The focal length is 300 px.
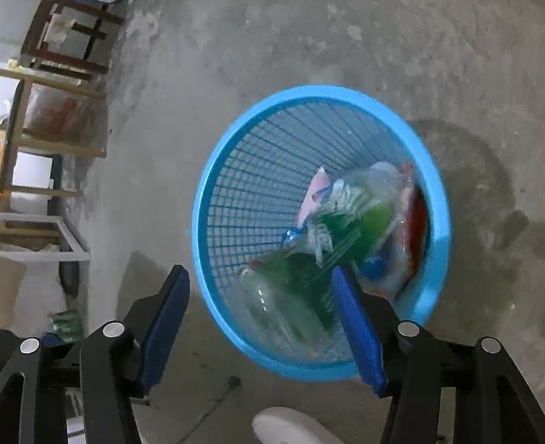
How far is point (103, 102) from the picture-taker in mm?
1045

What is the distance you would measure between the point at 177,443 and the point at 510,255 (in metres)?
0.955

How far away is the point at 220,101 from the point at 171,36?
15.47 inches

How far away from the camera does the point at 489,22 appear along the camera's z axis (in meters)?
0.276

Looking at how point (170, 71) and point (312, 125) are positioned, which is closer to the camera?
point (312, 125)

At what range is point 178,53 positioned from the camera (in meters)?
0.712

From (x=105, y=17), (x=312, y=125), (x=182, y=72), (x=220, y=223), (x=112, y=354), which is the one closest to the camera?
(x=112, y=354)

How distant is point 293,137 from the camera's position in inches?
11.90

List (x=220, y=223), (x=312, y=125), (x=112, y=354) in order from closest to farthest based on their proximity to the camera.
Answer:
1. (x=112, y=354)
2. (x=312, y=125)
3. (x=220, y=223)

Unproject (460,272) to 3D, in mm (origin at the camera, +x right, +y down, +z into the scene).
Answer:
(248, 70, 334)

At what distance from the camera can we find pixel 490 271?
0.308 m

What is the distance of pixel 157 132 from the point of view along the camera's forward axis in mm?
749

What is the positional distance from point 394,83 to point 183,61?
57.4cm

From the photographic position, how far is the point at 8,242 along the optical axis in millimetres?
1156

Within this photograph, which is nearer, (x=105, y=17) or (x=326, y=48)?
(x=326, y=48)

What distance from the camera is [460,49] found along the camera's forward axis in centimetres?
31.4

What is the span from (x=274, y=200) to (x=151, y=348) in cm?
30.2

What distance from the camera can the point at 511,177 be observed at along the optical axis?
0.288m

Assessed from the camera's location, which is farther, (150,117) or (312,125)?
(150,117)

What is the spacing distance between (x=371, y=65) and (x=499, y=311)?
406mm

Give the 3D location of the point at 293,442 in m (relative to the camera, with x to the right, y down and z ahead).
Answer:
(0.038, 0.372, 0.400)

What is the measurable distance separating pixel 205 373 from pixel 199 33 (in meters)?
0.852

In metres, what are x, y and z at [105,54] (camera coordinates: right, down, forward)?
(-0.806, -0.795, 1.104)
